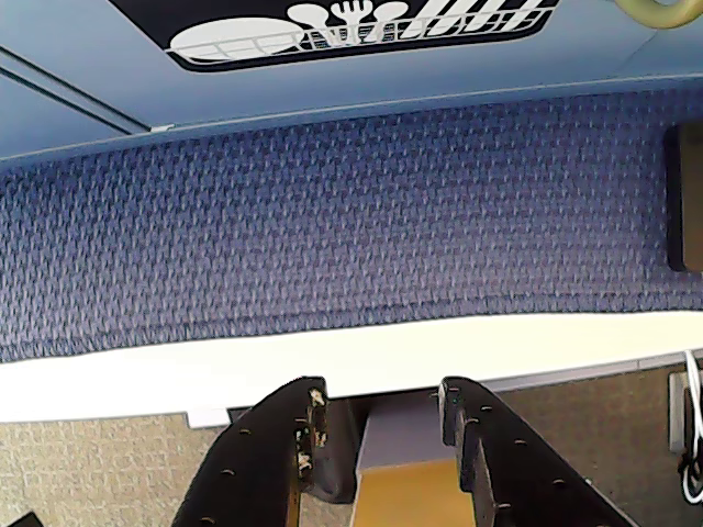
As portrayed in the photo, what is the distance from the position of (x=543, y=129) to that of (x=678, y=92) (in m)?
0.073

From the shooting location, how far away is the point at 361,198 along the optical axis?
0.369 m

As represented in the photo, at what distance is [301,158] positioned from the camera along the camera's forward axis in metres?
0.367

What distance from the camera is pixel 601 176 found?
36.6 cm

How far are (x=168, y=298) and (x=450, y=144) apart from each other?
16.7cm

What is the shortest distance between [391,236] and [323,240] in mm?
35

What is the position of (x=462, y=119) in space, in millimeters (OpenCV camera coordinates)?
(44, -71, 364)

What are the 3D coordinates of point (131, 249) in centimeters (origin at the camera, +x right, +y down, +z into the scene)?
(-12.9, -0.5, 37.3)

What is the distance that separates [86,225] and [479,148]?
8.23 inches

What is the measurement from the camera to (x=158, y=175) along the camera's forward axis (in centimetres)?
36.9

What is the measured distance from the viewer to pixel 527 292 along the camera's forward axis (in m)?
0.373

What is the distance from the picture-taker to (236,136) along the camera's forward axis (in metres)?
0.367

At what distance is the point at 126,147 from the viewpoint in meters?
0.366

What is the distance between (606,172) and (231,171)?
0.193m

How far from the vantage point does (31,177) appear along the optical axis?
36.9 cm

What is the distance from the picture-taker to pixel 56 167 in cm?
37.0

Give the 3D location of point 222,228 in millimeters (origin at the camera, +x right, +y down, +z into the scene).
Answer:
(-80, -16, 371)
